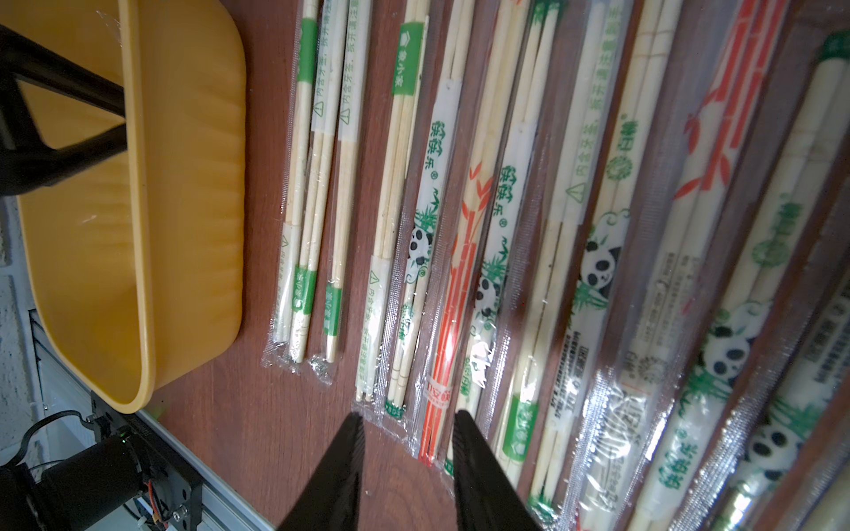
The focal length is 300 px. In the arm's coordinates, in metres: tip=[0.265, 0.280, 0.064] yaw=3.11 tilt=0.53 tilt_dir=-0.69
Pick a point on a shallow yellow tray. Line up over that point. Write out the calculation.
Shallow yellow tray: at (160, 238)
Spot straight below the gripper: (461, 365)
Error right in the image ≈ -0.138 m
Error up in the image ≈ 0.053 m
Image right, in the arm's axes = (cos(yaw), sin(yaw)) = (cos(3.11), sin(3.11)) = (-1.000, 0.032)
Image up, in the arm's axes = (-sin(yaw), cos(yaw)) = (-0.032, -1.000)
Move = error right × image right + error up × image up = -0.138 × (-1.000, 0.032) + 0.053 × (-0.032, -1.000) = (0.136, -0.057) m
New position = tip + move = (0.265, 0.280) + (0.136, -0.057) = (0.401, 0.223) m
Length of the move = √(0.136² + (-0.057)²) = 0.147 m
Lined up before moving (within 0.02 m)? 0.147 ≥ 0.02, so no
